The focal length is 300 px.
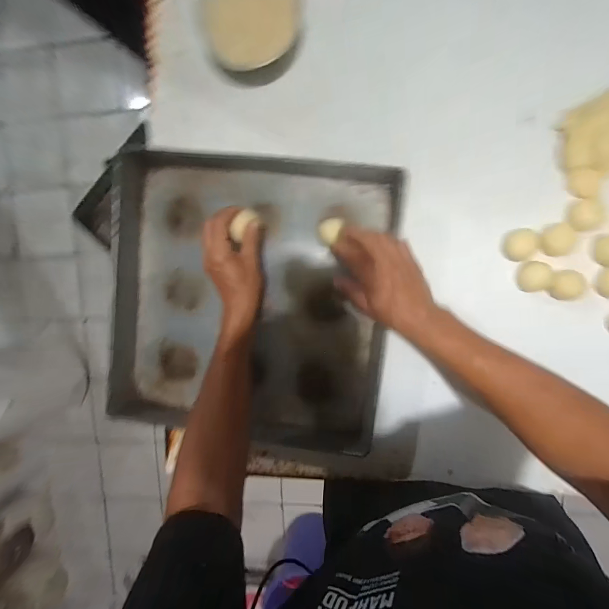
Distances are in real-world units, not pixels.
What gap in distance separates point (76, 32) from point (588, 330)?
1897 millimetres

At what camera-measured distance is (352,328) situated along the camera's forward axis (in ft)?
1.728

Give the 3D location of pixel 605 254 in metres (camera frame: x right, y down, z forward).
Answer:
(0.471, -0.078, 0.470)

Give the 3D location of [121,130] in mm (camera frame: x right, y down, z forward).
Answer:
(-834, -790, 1366)

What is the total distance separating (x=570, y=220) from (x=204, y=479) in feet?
2.133

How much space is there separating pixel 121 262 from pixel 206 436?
0.324 m

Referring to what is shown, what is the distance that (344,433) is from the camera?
534mm

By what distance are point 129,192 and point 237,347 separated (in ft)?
1.093

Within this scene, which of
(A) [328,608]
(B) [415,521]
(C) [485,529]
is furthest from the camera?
(B) [415,521]

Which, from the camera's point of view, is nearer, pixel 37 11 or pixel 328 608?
pixel 328 608

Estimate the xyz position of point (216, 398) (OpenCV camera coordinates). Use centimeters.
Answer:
(-11.2, 12.0, 38.3)

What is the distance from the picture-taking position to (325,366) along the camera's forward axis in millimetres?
531

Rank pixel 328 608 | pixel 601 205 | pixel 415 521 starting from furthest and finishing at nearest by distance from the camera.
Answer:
pixel 601 205 > pixel 415 521 > pixel 328 608

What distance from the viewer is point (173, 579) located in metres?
0.271

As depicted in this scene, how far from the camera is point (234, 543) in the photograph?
1.020 feet

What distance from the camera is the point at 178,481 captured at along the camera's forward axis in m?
0.343

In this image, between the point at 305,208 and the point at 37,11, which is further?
the point at 37,11

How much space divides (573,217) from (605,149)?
0.314 ft

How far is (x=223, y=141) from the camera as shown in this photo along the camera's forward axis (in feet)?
1.754

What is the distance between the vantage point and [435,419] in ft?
1.742

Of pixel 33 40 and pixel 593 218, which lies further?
pixel 33 40

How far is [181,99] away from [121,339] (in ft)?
1.399

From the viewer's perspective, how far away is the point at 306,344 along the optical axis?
0.527m
